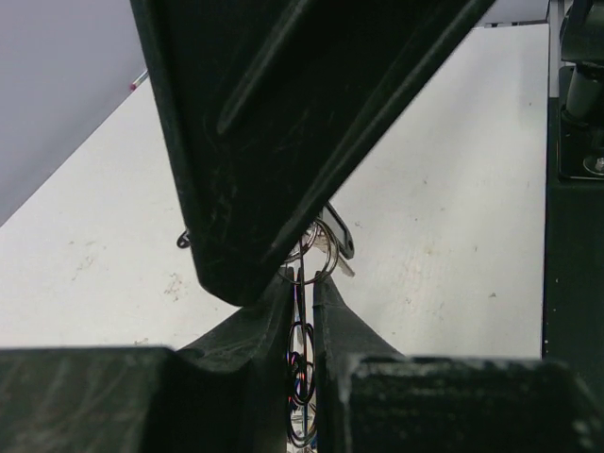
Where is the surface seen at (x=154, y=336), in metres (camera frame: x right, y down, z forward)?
(-0.145, 0.109, 0.407)

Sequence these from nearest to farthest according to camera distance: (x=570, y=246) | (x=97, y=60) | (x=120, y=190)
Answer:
(x=570, y=246) → (x=120, y=190) → (x=97, y=60)

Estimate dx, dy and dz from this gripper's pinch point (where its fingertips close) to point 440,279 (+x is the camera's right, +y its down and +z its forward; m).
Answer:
(0.123, 0.029, 0.211)

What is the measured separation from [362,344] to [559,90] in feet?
1.722

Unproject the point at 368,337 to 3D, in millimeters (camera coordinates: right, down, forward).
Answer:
(14, 23, 85)

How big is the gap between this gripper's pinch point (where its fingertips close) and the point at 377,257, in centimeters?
25.7

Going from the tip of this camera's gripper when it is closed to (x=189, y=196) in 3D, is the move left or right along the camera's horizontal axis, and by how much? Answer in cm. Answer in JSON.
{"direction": "left", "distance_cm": 2.2}

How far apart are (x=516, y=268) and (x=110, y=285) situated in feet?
1.389

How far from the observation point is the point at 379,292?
14.56 inches

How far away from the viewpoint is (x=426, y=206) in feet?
1.378

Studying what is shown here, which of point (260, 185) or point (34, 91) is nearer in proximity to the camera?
point (260, 185)

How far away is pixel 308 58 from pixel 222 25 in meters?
0.015

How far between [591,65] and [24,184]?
78.7cm

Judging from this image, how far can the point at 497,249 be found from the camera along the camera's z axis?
364 millimetres

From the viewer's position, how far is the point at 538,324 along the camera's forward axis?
1.023 feet

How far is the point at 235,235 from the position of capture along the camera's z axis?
0.080m

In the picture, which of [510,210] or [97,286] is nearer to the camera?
[510,210]

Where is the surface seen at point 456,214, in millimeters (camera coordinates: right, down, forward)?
(155, -12, 402)

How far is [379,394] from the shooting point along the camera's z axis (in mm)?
31

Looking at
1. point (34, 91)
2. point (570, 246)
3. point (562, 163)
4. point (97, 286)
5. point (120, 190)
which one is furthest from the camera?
point (34, 91)

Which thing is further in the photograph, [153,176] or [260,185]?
[153,176]

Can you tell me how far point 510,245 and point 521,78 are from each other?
0.273m

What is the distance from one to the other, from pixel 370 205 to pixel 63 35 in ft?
2.042

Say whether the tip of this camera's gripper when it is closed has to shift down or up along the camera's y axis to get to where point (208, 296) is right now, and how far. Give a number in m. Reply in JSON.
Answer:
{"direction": "down", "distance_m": 0.053}

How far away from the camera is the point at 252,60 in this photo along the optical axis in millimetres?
71

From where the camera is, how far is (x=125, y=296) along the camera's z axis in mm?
452

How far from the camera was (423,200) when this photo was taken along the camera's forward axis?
42.6cm
